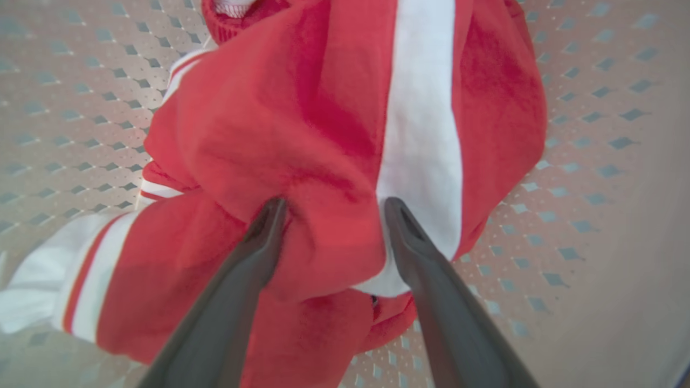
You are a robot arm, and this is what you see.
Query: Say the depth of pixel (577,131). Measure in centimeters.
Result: approx. 11.3cm
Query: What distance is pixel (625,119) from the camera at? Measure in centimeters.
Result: approx. 9.6cm
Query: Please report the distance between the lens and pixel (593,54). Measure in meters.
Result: approx. 0.111m
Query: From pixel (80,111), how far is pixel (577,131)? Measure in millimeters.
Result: approx. 225mm
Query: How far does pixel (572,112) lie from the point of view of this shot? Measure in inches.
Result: approx. 4.6in
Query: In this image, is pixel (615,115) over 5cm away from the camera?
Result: yes
